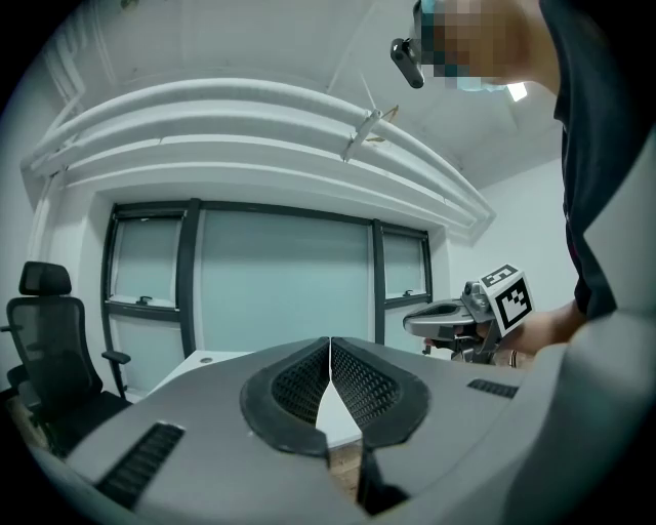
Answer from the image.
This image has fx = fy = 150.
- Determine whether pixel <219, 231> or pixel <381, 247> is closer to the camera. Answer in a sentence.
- I'd say pixel <219, 231>.
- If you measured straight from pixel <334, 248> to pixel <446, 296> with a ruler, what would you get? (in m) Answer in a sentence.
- I get 1.52 metres.
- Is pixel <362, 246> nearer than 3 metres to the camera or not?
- yep
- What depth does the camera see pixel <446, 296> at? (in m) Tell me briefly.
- 1.63 metres from the camera.
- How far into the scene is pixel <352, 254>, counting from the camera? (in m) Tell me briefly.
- Looks like 1.53 metres.
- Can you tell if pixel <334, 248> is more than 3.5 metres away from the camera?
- nope
